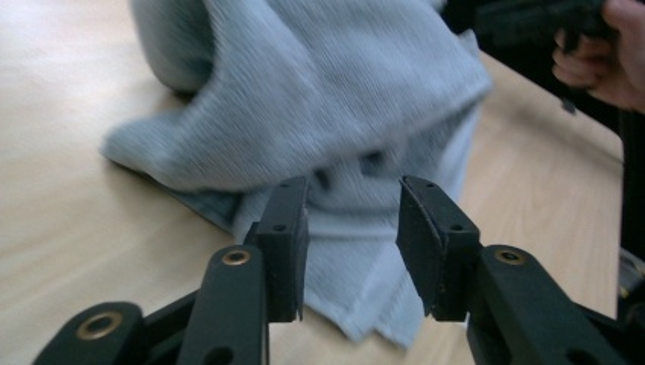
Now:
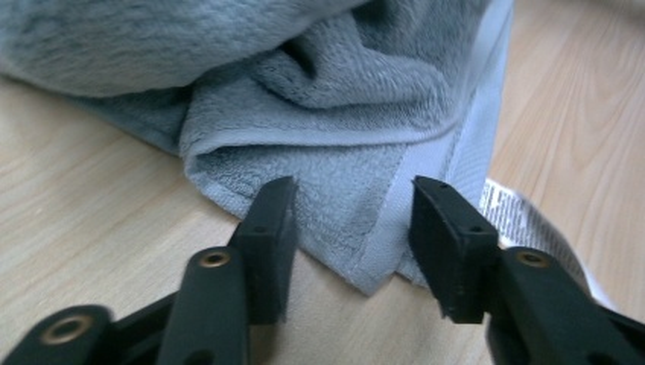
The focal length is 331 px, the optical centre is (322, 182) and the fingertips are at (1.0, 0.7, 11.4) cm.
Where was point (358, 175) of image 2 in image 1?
[351, 258]
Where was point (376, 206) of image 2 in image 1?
[362, 279]
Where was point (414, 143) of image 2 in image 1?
[391, 237]
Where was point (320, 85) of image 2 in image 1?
[331, 193]
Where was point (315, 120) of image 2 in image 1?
[325, 217]
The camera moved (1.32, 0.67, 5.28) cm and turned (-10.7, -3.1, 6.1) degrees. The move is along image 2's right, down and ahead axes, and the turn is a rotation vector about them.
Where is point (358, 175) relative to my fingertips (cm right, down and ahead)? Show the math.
Match in image 1: (351, 258)
Lens distortion: small
Without the rotation = (351, 258) rotated by (10.7, 3.1, -6.1) degrees = (373, 191)
Parallax in y = 191 - 175 = 16 px
Pixels from centre = 191 - 182 = 9 px
Depth = (focal length * move down - pixels from centre * move ahead) / parallax = (331 * 0.67 - 9 * 5.28) / 16 = (221.77 - 47.52) / 16 = 174.25 / 16 = 10.9 cm
Right of the camera = (x - centre x) * depth / focal length = (358 - 322) * 10.9 / 331 = 1.2 cm
Down from the camera = (y - centre y) * depth / focal length = (175 - 182) * 10.9 / 331 = -0.2 cm
Offset = (right, down, depth) - fingertips = (1.2, -0.2, 10.9) - (1.0, 0.7, 11.4) = (0.2, -0.9, -0.5) cm
If I closed now, would that point be between the fingertips? maybe
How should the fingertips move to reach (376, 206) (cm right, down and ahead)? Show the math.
Match in image 1: (362, 279)
Lens distortion: small
Without the rotation = (362, 279) rotated by (10.7, 3.1, -6.1) degrees = (385, 210)
Parallax in x = 385 - 376 = 9 px, too small to triangulate
Estimated depth: about 10.6 cm
Right of the camera = (x - centre x) * depth / focal length = (376 - 322) * 10.6 / 331 = 1.7 cm
Down from the camera = (y - centre y) * depth / focal length = (206 - 182) * 10.6 / 331 = 0.8 cm
Offset = (right, down, depth) - fingertips = (1.7, 0.8, 10.6) - (1.0, 0.7, 11.4) = (0.7, 0.1, -0.8) cm
If I closed now, would that point be between the fingertips? yes
